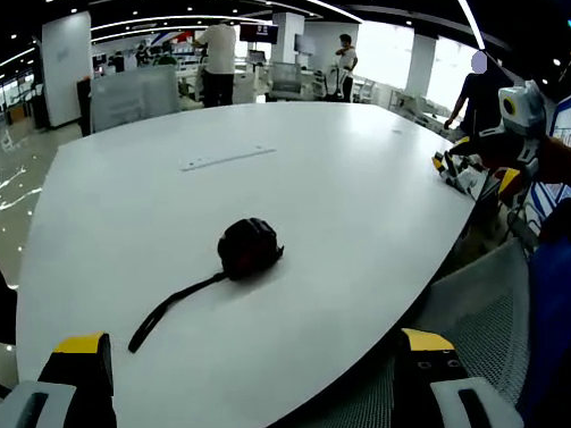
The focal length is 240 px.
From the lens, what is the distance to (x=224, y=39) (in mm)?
2401

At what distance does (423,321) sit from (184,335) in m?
0.37

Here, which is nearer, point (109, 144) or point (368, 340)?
point (368, 340)

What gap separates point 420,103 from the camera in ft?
10.72

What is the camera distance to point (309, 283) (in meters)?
0.36

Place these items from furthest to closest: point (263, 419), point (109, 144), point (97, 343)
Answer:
point (109, 144) > point (263, 419) > point (97, 343)

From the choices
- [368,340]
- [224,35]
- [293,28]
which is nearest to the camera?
[368,340]

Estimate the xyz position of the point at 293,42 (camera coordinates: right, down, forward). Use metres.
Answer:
(0.315, -4.500, 5.191)

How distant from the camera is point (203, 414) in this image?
7.40 inches

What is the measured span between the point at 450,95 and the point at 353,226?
5185mm

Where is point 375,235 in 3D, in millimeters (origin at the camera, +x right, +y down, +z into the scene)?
(185, 43, 472)

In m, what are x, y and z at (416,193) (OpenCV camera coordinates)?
(0.393, -0.062, 0.648)

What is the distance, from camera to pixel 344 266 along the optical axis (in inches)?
15.65

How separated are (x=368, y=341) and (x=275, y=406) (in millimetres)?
155

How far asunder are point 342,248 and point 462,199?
602mm

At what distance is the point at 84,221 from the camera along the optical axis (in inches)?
15.09

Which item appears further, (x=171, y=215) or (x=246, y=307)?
(x=171, y=215)

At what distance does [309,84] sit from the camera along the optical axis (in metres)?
4.37

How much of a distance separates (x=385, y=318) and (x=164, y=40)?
757.7cm

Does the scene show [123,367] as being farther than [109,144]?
No

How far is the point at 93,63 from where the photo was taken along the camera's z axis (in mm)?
3649

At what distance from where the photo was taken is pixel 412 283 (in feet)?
1.25

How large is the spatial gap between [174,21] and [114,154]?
713.3cm
